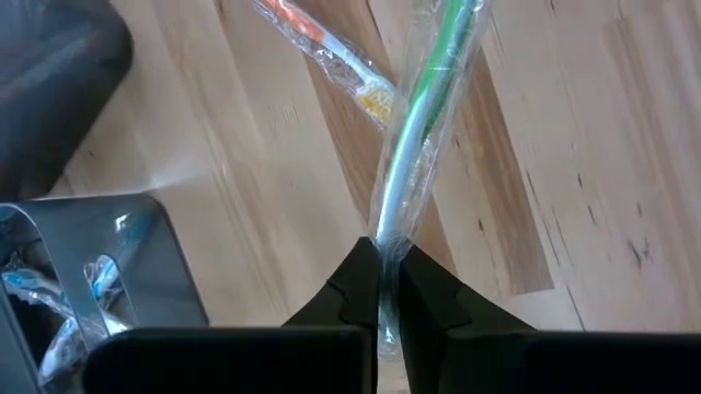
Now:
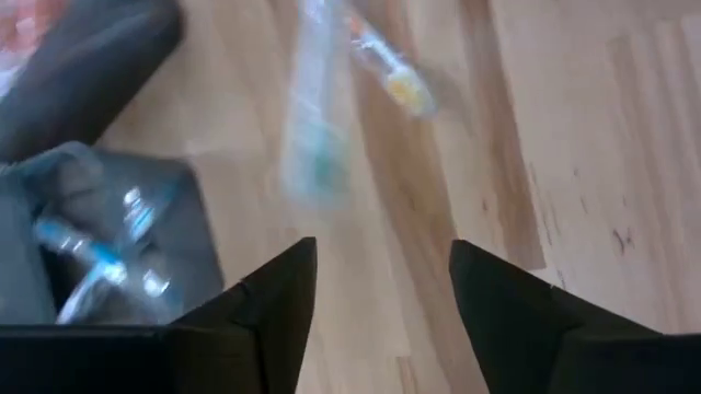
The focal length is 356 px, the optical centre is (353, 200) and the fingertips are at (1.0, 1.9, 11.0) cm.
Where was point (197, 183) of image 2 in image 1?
[168, 218]
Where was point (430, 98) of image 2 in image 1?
[406, 105]
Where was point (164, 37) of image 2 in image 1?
[112, 63]
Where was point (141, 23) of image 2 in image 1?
[81, 51]
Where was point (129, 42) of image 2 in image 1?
[71, 73]
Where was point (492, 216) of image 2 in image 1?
[489, 234]
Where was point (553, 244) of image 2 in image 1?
[560, 261]
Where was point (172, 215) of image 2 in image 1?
[143, 257]
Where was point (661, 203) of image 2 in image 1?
[680, 209]
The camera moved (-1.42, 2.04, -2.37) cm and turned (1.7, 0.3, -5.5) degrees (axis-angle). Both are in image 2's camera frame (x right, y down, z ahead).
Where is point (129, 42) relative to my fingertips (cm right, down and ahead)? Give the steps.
Same point in image 1: (71, 73)
Lens distortion: small
With the camera's turn undone = (71, 73) rotated by (-1.7, -0.3, 5.5) degrees = (84, 58)
Shift in x = 84 − 129 = -45 px
Pixels from centre = 84 − 353 = -269 px
Depth = (focal length × move right − pixels from centre × move ahead) / shift = (356 × (-1.42) − (-269) × (-2.37)) / (-45) = (-505.52 − 637.53) / (-45) = -1143.05 / (-45) = 25.4 cm
Right of the camera ≈ -16.2 cm
Down from the camera ≈ -11.4 cm
Offset = (right, down, depth) − fingertips = (-16.2, -11.4, 25.4) − (1.0, 1.9, 11.0) = (-17.2, -13.3, 14.4) cm
Would closing now pinch that exact spot? no
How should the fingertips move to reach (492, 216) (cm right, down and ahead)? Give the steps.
Same point in image 1: (489, 234)
Lens distortion: small
With the camera's turn undone = (489, 234) rotated by (-1.7, -0.3, 5.5) degrees = (483, 257)
Shift in y = 257 − 216 = 41 px
Pixels from centre = 257 − 200 = 57 px
Depth = (focal length × move down − pixels from centre × move ahead) / shift = (356 × 2.04 − 57 × (-2.37)) / 41 = (726.24 − (-135.09)) / 41 = 861.33 / 41 = 21.0 cm
Right of the camera = (x − centre x) × depth / focal length = (492 − 353) × 21.0 / 356 = 8.2 cm
Down from the camera = (y − centre y) × depth / focal length = (216 − 200) × 21.0 / 356 = 0.9 cm
Offset = (right, down, depth) − fingertips = (8.2, 0.9, 21.0) − (1.0, 1.9, 11.0) = (7.2, -1.0, 10.0) cm
Would closing now pinch that exact spot? no
